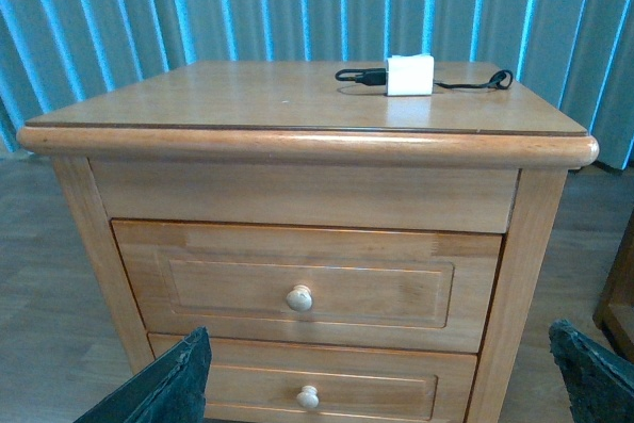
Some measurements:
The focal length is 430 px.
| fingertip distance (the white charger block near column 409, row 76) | 384 mm |
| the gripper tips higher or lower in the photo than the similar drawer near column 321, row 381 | higher |
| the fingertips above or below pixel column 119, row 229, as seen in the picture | below |
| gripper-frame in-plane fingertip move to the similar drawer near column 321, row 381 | left by 33 mm, down by 323 mm |
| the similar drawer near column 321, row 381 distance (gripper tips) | 425 mm |
